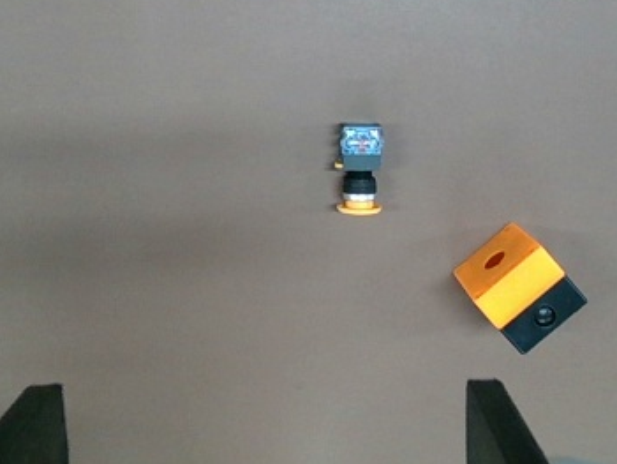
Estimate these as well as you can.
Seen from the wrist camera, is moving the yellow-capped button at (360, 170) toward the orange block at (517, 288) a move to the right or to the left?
Right
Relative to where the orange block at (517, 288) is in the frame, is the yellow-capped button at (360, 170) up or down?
Up
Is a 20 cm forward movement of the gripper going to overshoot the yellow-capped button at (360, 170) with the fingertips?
No
